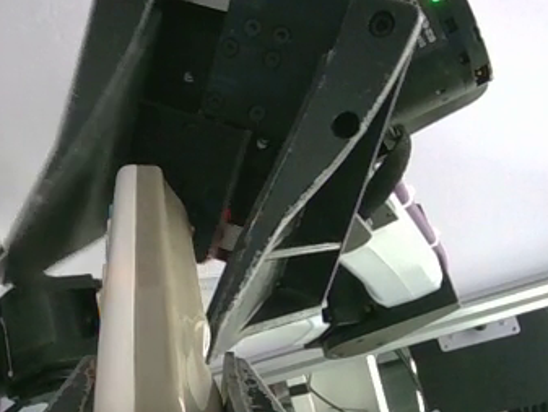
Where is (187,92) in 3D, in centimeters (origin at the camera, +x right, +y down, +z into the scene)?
(-3.1, -4.0, 24.9)

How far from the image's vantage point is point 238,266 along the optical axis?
0.178 m

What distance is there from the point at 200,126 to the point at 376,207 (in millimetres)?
183

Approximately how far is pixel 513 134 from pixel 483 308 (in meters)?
0.219

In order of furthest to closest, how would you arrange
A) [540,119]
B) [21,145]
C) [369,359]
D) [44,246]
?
[369,359] > [540,119] > [21,145] > [44,246]

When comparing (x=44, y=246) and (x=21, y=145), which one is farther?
(x=21, y=145)

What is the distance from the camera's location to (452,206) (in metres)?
0.874

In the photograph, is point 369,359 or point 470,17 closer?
point 470,17

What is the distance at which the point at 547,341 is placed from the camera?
1.071 meters

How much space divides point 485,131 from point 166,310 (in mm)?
773

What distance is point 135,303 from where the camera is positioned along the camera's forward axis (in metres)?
0.128

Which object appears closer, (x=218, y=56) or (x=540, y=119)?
(x=218, y=56)

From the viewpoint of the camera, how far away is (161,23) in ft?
0.805

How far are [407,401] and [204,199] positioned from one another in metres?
0.900

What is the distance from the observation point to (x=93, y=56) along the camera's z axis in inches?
8.62

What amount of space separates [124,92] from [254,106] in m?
0.046

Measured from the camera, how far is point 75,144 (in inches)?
7.92

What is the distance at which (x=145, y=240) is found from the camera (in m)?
0.154

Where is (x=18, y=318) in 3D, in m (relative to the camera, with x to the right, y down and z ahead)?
(-0.188, 0.082, 0.490)

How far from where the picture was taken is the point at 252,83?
24.1cm

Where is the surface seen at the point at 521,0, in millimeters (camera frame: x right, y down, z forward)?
(257, -215, 808)

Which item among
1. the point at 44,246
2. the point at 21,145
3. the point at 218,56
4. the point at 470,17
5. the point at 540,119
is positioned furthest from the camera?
the point at 540,119

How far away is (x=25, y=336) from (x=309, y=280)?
31.7 cm
